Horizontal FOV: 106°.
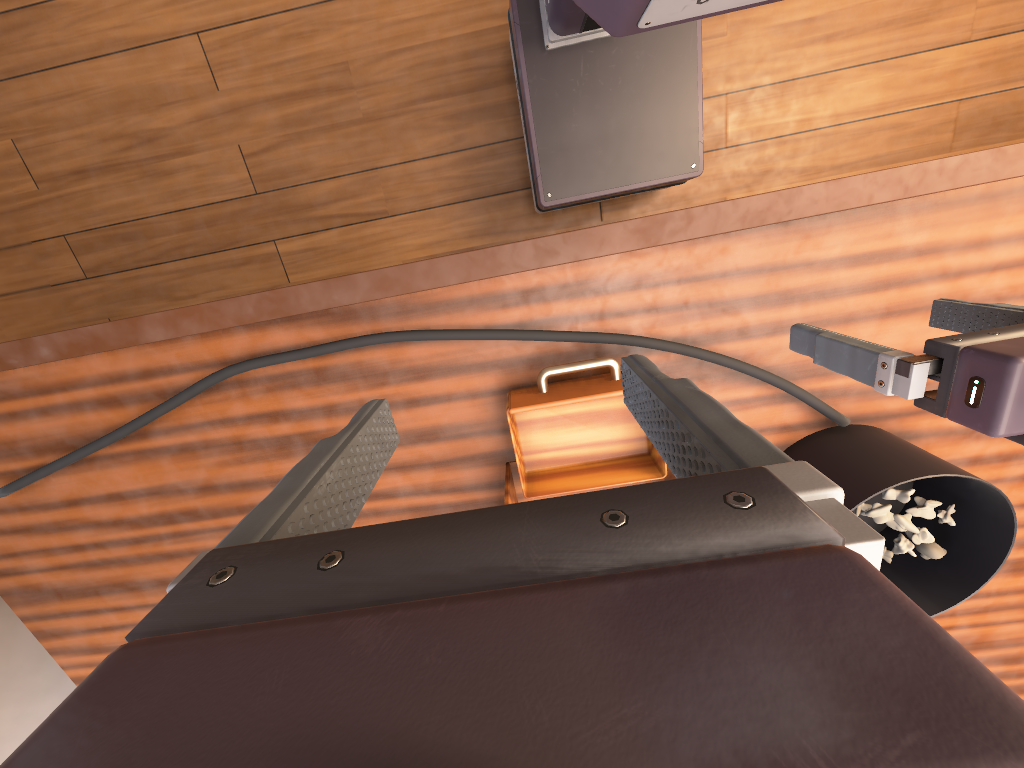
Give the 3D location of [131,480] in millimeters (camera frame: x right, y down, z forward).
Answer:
(-636, 161, 648)

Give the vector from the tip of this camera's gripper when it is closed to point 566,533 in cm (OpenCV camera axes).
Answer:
(1.2, 1.7, -12.1)

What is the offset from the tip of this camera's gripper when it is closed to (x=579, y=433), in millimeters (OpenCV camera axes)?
(109, 70, 424)

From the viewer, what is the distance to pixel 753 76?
3.443ft

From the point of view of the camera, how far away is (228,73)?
104.9 cm

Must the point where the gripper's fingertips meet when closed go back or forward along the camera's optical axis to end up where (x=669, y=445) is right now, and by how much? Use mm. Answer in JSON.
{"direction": "back", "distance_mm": 58}

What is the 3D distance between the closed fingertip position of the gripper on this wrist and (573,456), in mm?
463

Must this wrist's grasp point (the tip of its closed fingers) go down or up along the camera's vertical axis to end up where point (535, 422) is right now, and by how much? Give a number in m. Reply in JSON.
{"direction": "down", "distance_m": 0.052}

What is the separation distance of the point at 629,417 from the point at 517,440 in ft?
0.58

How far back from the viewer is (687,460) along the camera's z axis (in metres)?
0.11

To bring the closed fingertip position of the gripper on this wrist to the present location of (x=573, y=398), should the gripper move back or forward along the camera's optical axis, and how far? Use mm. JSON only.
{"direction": "forward", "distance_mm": 307}

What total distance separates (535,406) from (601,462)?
196mm

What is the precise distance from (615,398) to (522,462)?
0.18 meters

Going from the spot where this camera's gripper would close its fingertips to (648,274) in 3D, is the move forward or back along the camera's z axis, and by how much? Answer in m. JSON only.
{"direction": "forward", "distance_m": 0.347}

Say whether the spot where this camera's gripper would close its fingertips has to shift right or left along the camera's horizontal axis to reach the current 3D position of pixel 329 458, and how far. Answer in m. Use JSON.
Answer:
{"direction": "left", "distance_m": 0.060}

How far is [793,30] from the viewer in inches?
39.97

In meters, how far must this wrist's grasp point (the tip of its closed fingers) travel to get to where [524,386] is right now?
0.40

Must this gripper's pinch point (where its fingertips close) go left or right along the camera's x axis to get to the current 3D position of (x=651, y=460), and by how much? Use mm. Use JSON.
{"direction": "right", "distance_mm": 219}

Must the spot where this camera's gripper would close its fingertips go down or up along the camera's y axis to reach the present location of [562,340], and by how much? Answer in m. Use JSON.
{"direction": "up", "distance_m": 0.070}

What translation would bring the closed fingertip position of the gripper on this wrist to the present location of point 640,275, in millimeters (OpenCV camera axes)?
(180, -157, 347)
